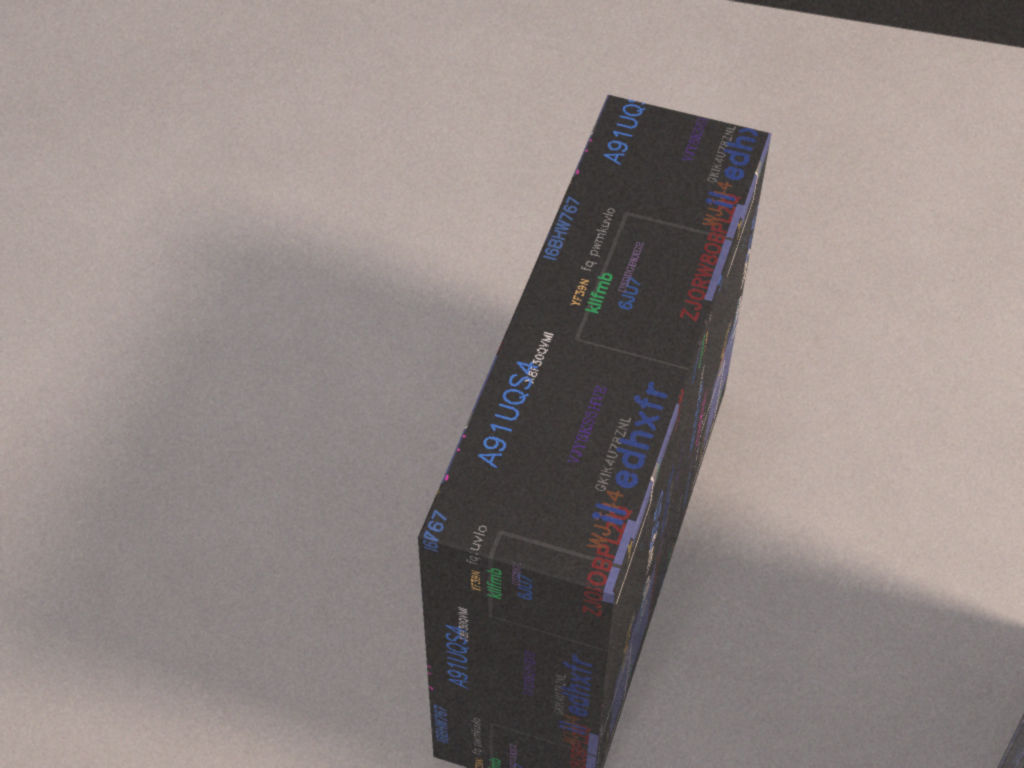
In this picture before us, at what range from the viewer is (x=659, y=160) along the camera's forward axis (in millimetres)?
591

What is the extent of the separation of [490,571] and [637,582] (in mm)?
70

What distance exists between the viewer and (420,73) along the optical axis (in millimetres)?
839

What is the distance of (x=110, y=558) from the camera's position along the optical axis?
67.4 cm

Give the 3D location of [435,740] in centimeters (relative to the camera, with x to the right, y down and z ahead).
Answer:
(-2.7, 12.8, 61.2)

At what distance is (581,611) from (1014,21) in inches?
66.76

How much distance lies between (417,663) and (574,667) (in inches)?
5.06

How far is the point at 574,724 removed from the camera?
0.56 m

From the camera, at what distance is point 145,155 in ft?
2.64

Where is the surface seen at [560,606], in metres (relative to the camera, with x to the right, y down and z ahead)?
(0.014, 0.066, 0.505)

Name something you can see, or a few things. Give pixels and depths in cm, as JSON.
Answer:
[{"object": "box", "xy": [587, 443], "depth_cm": 52.0}]

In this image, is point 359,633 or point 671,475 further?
point 359,633

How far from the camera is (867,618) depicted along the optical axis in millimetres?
660

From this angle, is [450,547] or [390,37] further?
[390,37]

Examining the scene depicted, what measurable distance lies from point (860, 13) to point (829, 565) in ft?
4.84

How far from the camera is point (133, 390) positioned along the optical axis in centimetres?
72.3

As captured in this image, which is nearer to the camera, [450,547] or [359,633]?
[450,547]

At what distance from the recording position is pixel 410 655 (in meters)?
0.65
